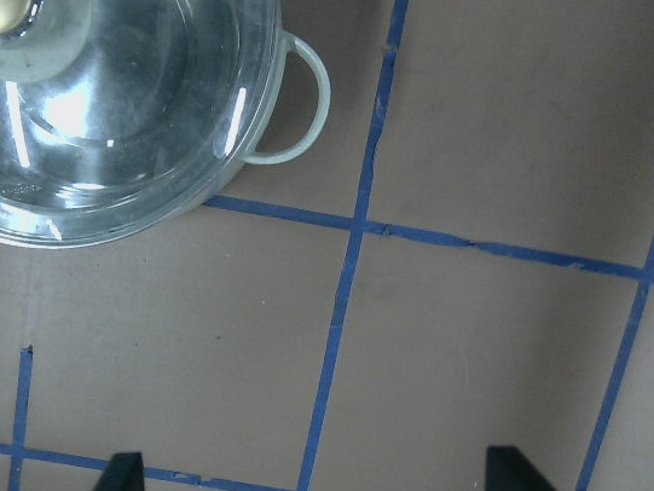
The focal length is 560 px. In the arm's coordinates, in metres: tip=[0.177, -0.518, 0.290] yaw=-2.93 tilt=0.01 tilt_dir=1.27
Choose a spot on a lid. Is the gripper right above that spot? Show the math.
Lid: pixel (120, 120)
Going straight down, the gripper lands at: (288, 292)
Offset right in the picture ≈ -0.115 m
Offset up in the picture ≈ 0.131 m
Picture right, in the arm's axes = (cos(yaw), sin(yaw)) = (cos(-2.93), sin(-2.93)) = (-0.978, -0.210)
Picture up, in the arm's axes = (-sin(yaw), cos(yaw)) = (0.210, -0.978)
Move = offset right * picture right + offset up * picture up = -0.115 * (-0.978, -0.210) + 0.131 * (0.210, -0.978) = (0.140, -0.104) m
New position = tip + move = (0.177, -0.518) + (0.140, -0.104) = (0.317, -0.622) m
Distance to move = sqrt(0.140^2 + (-0.104)^2) = 0.174 m
Lined up (within 0.02 m)? 0.174 >= 0.02, so no
